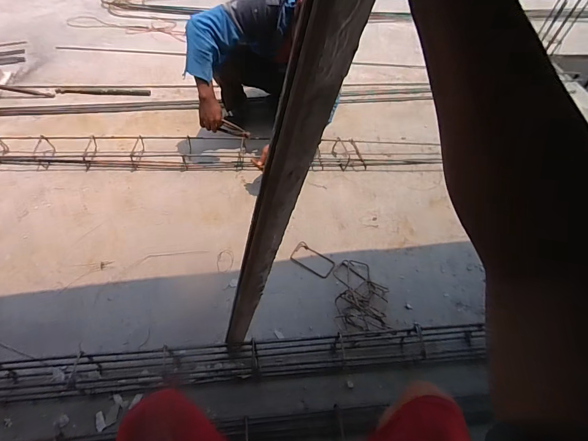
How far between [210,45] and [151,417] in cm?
130.0

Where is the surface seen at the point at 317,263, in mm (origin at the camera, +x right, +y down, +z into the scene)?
(86, 160, 1261)

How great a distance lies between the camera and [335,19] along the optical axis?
0.26 metres

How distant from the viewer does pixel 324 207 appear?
4.782 feet

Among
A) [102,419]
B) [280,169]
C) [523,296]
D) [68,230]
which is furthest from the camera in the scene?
[68,230]

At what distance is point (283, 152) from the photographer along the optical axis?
357mm

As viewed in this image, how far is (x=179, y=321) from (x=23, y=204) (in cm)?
100.0

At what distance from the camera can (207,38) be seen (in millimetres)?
1312

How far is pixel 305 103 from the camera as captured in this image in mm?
313

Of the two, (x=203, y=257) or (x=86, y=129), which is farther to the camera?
(x=86, y=129)

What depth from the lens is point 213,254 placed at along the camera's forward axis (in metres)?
1.27

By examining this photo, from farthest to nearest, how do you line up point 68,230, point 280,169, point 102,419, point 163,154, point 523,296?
point 163,154 → point 68,230 → point 102,419 → point 280,169 → point 523,296

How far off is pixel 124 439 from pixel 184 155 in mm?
1284

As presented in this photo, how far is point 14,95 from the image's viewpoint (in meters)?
2.09

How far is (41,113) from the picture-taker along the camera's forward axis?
1.95 metres

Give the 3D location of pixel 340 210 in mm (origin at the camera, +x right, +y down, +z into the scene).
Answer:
(201, -44, 1452)

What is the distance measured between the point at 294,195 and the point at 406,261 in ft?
2.98

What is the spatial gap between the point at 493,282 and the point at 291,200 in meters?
0.26

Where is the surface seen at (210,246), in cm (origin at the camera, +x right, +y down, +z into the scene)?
(-32.8, 10.2, 129.2)

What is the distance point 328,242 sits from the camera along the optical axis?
1336 mm

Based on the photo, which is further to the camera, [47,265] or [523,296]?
[47,265]

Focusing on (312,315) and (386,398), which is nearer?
(386,398)

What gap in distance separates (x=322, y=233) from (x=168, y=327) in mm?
667
